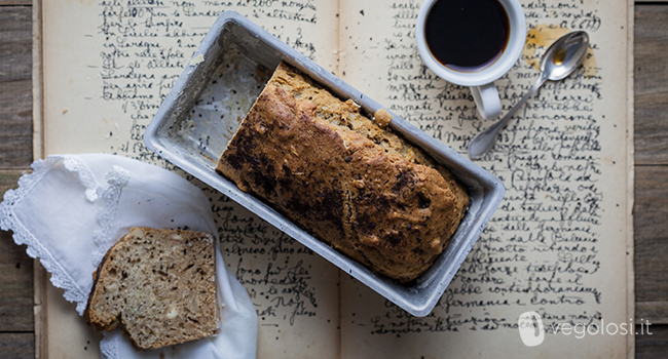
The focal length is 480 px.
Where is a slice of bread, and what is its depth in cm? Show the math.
Location: (156, 287)
Edges: (84, 313), (215, 268)
Span in the image = √((215 - 84)² + (313 - 268)²) = 139 px
True span ≈ 10.6 cm
Depth = focal length × true span / span in the image = 480 × 10.6 / 139 = 36.6 cm
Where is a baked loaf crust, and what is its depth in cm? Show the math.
Location: (344, 176)
Edges: (248, 115), (447, 242)
Span in the image = √((447 - 248)² + (242 - 115)²) = 236 px
True span ≈ 15.7 cm
Depth = focal length × true span / span in the image = 480 × 15.7 / 236 = 31.9 cm
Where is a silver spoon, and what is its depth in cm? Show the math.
Location: (549, 71)
Edges: (470, 156), (586, 33)
Span in the image = √((586 - 470)² + (156 - 33)²) = 169 px
True span ≈ 13.7 cm
Depth = focal length × true span / span in the image = 480 × 13.7 / 169 = 38.9 cm
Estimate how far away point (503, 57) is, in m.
0.358
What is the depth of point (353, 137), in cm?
31.7
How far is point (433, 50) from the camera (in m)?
0.359
